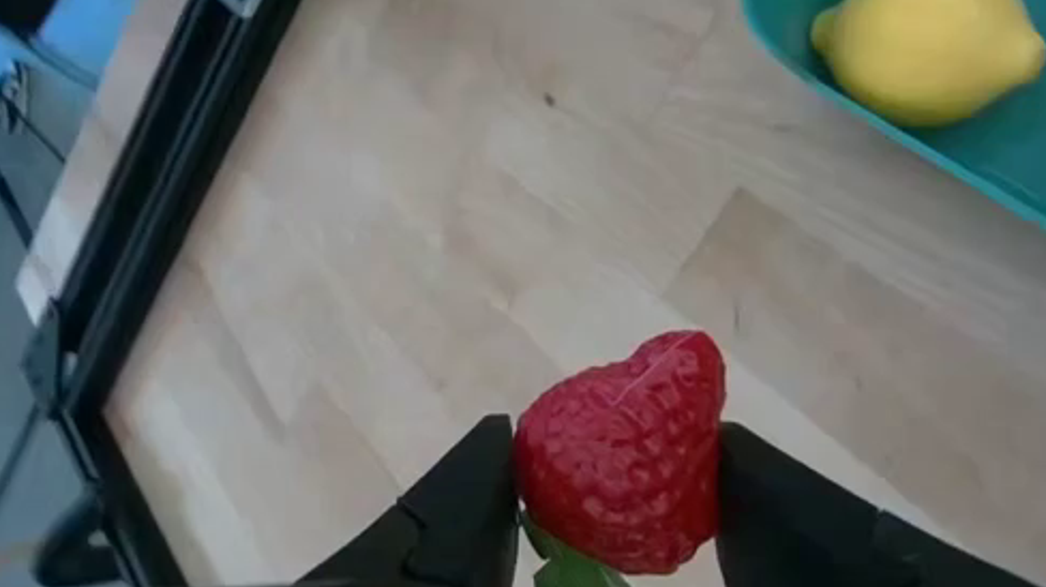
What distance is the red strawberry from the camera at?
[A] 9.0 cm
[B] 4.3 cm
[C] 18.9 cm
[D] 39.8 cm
[A]
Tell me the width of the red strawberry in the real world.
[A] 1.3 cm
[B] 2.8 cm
[B]
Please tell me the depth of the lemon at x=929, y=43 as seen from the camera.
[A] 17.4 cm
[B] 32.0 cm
[A]
